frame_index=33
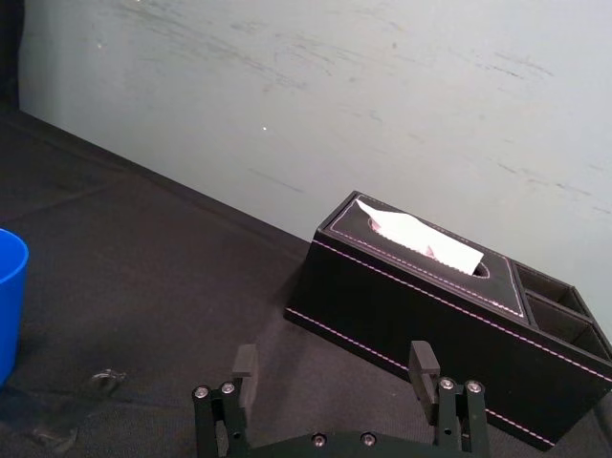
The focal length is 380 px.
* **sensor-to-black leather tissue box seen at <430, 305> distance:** 28.6 cm
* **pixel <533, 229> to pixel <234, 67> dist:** 59.8 cm
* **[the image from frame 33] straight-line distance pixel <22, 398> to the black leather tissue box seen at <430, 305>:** 26.8 cm
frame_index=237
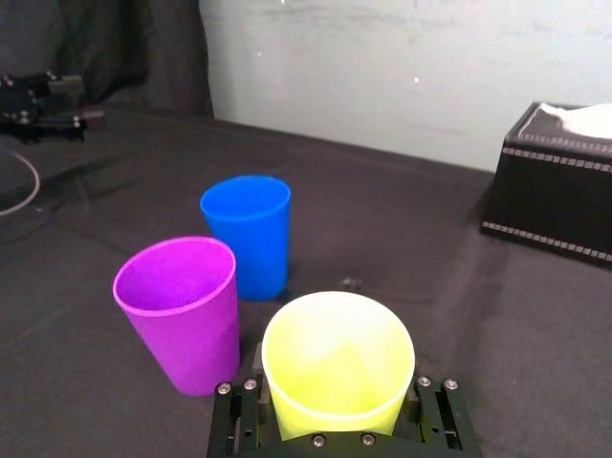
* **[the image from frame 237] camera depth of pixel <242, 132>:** 63.4 cm
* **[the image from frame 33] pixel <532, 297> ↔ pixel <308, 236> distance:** 49.2 cm
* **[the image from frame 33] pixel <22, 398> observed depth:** 21.2 cm
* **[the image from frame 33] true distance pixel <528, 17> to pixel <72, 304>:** 65.4 cm
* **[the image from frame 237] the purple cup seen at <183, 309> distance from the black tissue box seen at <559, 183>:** 29.6 cm
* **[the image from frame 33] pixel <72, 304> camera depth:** 27.9 cm
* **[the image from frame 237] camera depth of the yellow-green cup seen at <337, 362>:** 17.9 cm
